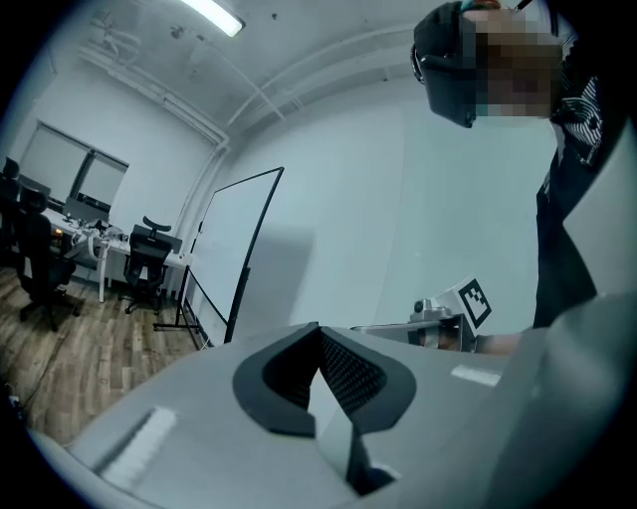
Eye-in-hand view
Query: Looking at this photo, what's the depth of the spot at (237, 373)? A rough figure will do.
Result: That's 5 cm.
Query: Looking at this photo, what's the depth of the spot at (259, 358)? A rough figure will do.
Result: That's 6 cm.
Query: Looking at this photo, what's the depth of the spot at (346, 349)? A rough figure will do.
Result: That's 8 cm.
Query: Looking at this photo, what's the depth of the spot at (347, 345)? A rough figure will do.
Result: That's 8 cm.
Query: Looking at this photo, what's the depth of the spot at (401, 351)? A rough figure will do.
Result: That's 7 cm.
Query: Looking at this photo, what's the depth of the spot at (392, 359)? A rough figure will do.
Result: That's 6 cm.
